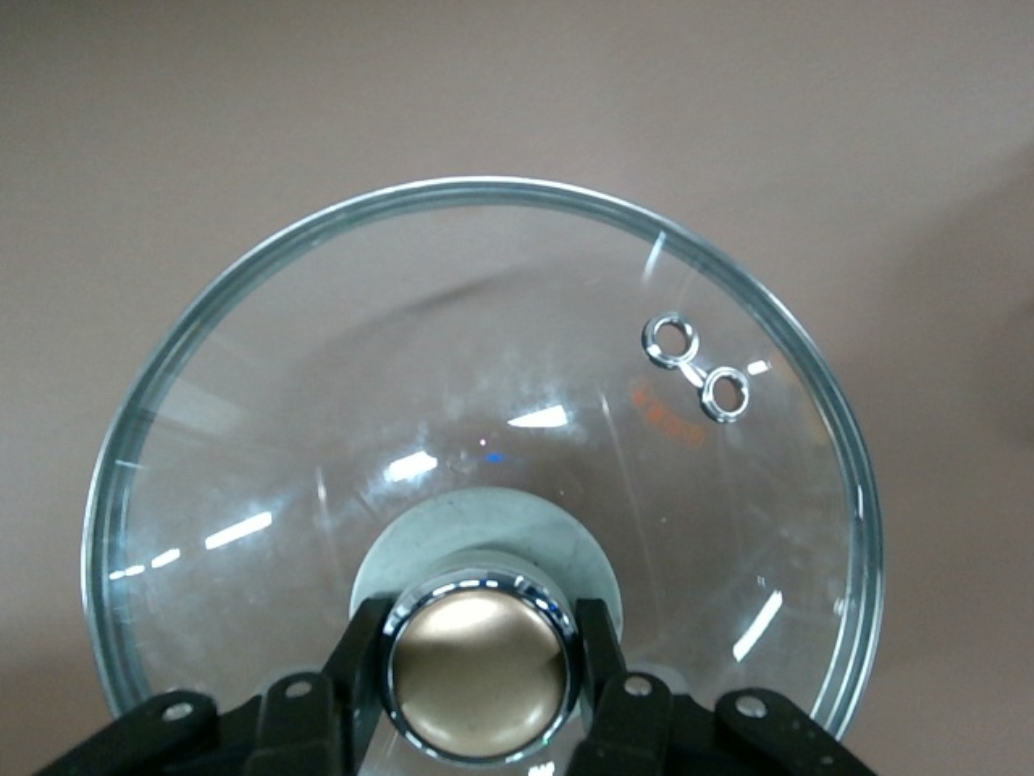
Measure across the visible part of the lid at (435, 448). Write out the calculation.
Actual size ≈ 22.8 cm
Edges: (107, 439), (866, 461)
Size in the image = √((866 − 107)² + (461 − 439)²) = 759 px
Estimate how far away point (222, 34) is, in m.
0.30
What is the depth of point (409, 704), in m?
0.13
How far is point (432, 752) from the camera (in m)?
0.13
